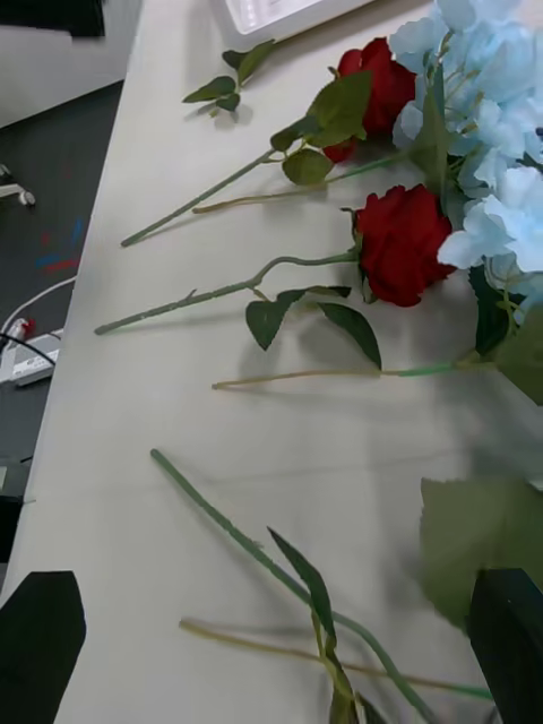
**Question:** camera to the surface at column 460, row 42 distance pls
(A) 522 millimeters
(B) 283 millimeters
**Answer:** B

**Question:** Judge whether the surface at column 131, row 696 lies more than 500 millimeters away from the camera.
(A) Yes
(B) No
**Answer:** B

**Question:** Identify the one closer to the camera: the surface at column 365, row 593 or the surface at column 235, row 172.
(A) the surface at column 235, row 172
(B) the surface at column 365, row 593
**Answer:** B

